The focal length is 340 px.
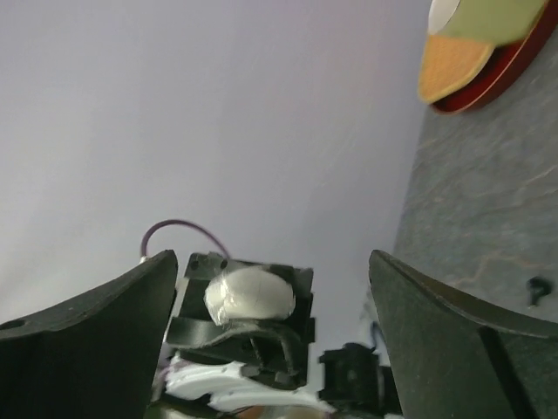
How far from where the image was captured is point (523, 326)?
0.066 m

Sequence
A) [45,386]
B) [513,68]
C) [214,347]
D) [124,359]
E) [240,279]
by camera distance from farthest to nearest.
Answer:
[513,68], [214,347], [240,279], [124,359], [45,386]

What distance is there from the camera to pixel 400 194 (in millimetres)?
752

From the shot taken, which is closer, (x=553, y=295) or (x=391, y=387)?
(x=553, y=295)

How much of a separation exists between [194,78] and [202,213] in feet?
0.934

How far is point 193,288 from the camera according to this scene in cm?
27.2

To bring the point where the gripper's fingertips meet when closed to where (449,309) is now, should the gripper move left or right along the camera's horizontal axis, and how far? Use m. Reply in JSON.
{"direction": "right", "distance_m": 0.044}

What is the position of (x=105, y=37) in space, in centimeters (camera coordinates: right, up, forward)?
(-35.2, 35.1, 68.9)

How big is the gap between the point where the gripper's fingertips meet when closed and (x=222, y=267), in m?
0.113

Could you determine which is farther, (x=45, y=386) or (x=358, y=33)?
(x=358, y=33)

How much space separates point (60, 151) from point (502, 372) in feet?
2.761

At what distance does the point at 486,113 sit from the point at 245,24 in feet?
1.605

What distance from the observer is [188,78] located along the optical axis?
0.707 m

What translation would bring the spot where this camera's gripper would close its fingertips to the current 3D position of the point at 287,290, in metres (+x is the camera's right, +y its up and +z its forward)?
(0.007, -0.021, 0.030)

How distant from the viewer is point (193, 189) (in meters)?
0.740

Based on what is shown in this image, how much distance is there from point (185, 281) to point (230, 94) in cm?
53.1

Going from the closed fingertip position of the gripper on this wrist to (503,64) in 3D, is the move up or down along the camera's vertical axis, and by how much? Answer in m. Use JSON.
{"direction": "up", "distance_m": 0.207}

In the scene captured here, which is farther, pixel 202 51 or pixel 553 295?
pixel 202 51

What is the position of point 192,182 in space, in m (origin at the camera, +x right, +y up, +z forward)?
(-0.184, 0.061, 0.737)

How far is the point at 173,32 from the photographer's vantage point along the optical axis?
0.693m

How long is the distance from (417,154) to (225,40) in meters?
0.451

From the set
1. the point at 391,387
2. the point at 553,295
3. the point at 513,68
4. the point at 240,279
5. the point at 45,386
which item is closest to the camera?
the point at 45,386

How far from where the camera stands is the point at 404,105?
727mm

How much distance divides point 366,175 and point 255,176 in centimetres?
24.4

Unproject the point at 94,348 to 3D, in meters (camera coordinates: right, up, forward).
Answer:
(-0.044, -0.033, 0.081)

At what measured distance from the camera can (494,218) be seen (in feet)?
1.349

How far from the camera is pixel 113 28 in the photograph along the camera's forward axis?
0.687m
